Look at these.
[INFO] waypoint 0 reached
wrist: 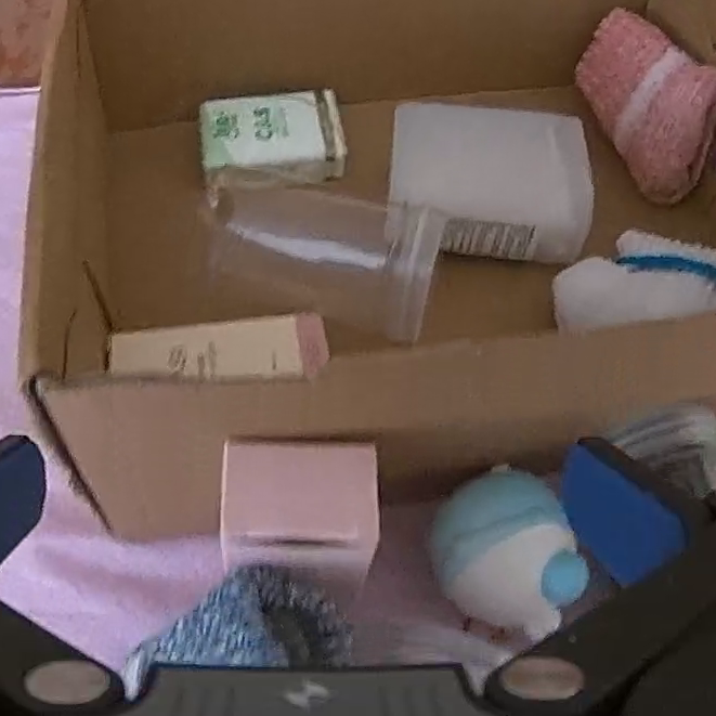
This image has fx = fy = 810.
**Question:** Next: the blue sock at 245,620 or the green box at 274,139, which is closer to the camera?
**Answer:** blue sock

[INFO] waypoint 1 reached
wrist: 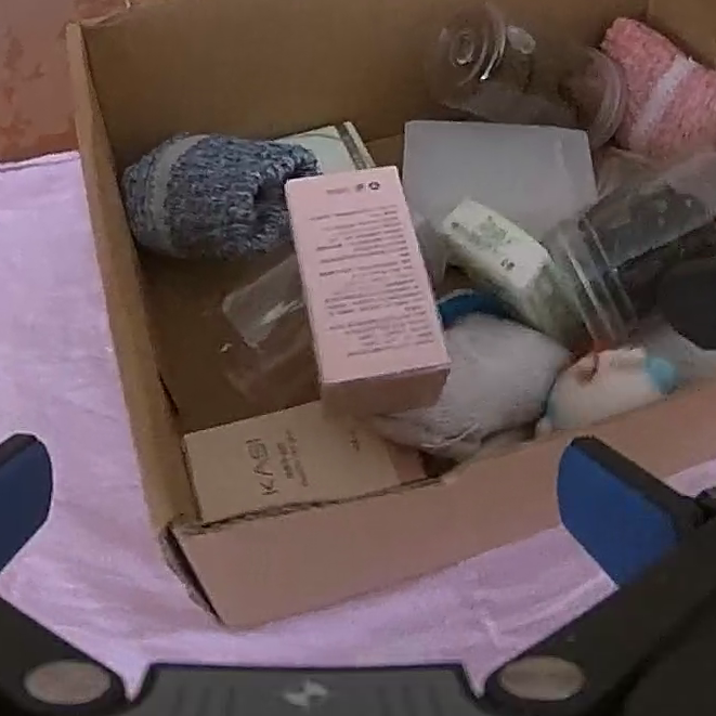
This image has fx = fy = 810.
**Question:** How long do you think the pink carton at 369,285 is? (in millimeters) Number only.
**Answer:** 82

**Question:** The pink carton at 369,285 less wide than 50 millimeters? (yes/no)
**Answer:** Yes.

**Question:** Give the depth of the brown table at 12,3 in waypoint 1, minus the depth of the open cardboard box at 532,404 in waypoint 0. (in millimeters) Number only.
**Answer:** 301

